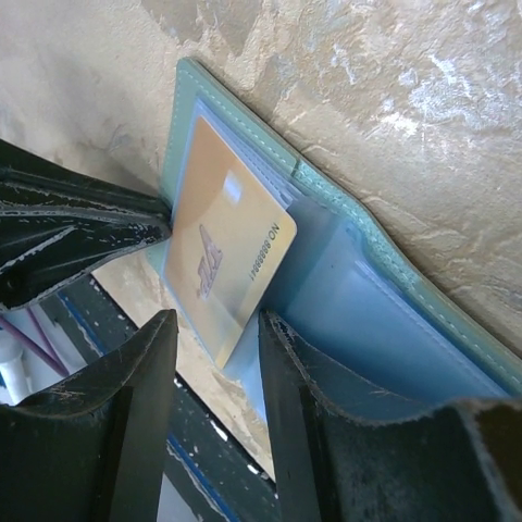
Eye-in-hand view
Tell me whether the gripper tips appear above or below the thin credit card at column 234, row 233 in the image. below
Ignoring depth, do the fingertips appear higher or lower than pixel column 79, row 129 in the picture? lower
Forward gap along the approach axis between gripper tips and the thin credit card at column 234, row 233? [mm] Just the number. 17
